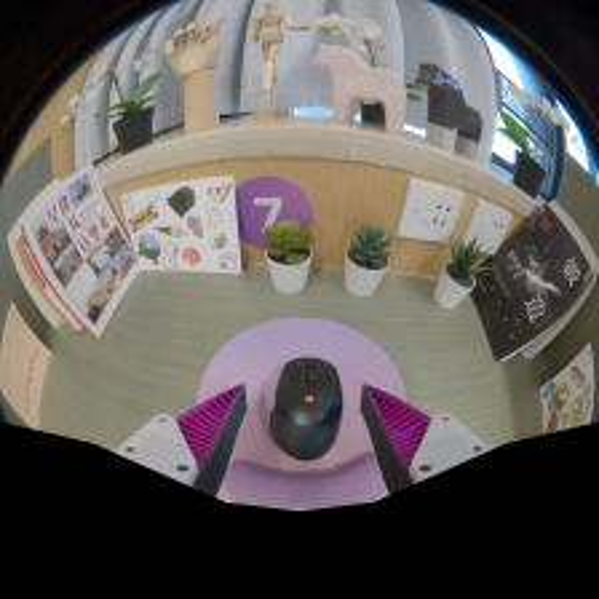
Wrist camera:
Prompt: Which side of the wooden hand model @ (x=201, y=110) needs a block so the black computer mouse can't slide sideways into it, left or right, from the camera's view?
Response: right

Prompt: Suppose the photo is turned upside down. Does the potted plant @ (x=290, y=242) end up nearer the top than the black computer mouse?
Response: no

Prompt: In standard pixel coordinates, does the wooden hand model have a larger x-coordinate than the black computer mouse?
Response: no

Prompt: Is `depth(the black computer mouse) - depth(the potted plant)` negative or positive?
Response: negative

